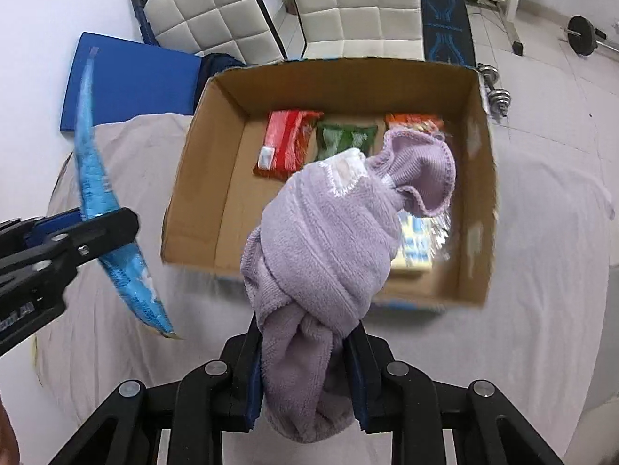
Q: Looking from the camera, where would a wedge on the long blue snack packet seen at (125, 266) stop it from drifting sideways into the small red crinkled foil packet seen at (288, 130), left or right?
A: Right
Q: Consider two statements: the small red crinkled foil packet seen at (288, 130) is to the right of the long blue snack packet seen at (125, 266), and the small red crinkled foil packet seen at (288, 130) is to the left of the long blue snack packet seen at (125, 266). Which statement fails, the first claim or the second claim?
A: The second claim
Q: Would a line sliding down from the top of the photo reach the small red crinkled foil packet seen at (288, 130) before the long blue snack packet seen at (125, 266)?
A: Yes
